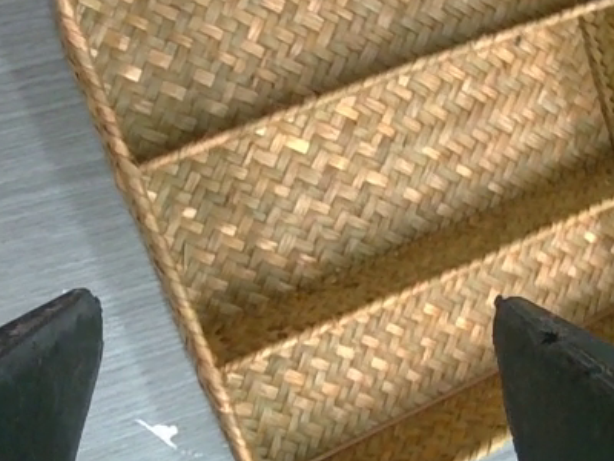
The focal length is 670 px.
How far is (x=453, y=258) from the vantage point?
299 millimetres

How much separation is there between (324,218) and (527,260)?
11.8cm

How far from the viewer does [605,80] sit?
0.35m

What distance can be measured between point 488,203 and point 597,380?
26.2cm

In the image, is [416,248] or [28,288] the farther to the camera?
[416,248]

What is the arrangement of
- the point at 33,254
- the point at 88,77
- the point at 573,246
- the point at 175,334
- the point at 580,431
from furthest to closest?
1. the point at 573,246
2. the point at 175,334
3. the point at 33,254
4. the point at 88,77
5. the point at 580,431

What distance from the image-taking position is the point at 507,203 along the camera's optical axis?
34.9 centimetres

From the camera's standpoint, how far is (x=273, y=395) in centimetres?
33.0

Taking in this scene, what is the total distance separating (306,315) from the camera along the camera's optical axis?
11.30 inches

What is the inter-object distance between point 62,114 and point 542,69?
0.24 meters

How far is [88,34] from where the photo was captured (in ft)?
0.94

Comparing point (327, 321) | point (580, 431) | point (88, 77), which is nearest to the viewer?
point (580, 431)

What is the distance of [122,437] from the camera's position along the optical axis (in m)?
0.31

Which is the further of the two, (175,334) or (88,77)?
(175,334)

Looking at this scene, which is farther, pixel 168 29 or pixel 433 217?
pixel 433 217

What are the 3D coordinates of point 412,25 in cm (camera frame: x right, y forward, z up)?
(5.2, 32.5, 10.1)

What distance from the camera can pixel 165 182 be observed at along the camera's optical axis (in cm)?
30.4

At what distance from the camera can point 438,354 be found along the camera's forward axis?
1.155ft

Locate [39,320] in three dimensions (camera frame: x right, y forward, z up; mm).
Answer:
(-49, 120, -16)

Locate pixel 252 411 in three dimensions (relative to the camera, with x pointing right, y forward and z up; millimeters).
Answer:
(-27, 327, -89)

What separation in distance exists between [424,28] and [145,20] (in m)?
0.14

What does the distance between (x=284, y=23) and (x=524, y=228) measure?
14.7cm

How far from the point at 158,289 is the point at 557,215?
188mm
